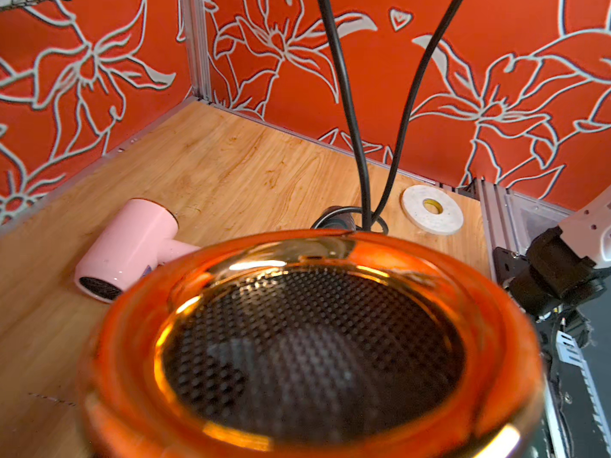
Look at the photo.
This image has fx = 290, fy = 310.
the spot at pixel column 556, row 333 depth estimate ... 17.6 inches
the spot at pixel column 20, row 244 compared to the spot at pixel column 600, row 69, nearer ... the spot at pixel column 20, row 244
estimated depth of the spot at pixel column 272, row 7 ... 23.1 inches
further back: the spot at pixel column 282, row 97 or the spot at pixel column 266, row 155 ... the spot at pixel column 282, row 97
